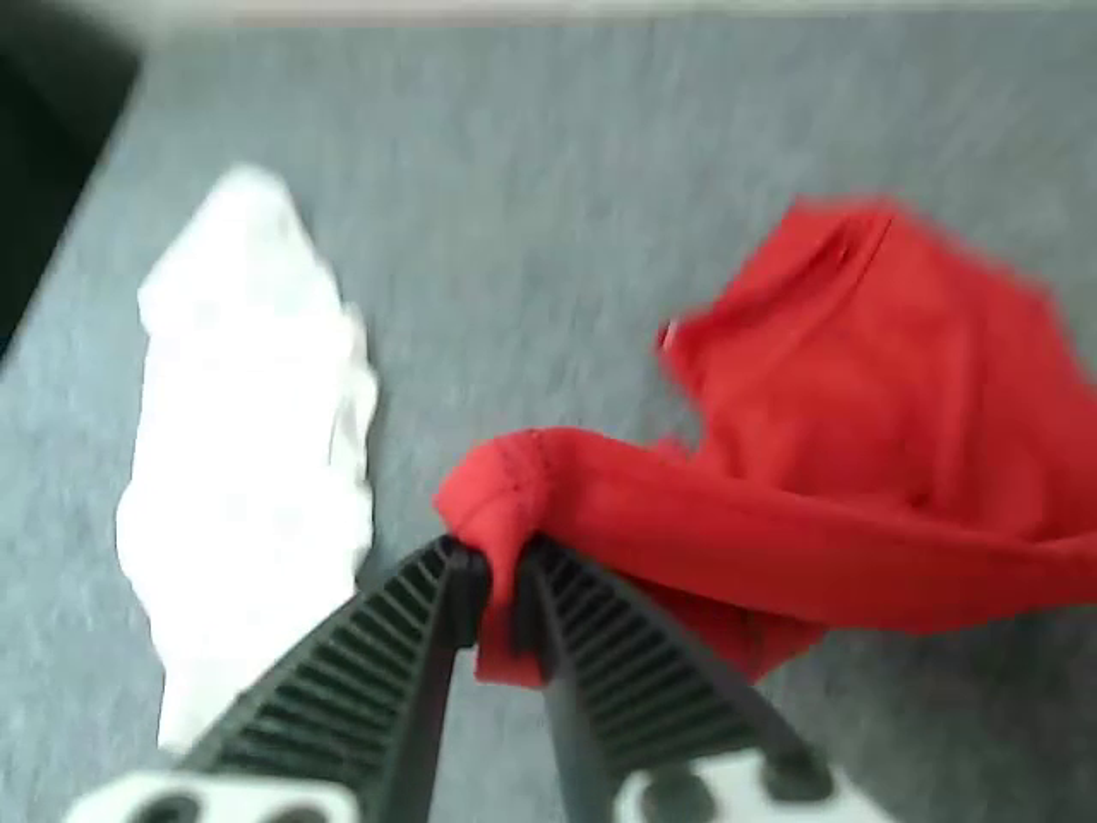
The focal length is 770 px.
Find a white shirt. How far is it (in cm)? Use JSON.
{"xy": [249, 448], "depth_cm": 37.8}
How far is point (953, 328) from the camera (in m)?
0.296
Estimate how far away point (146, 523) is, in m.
0.370
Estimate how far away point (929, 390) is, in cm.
29.9
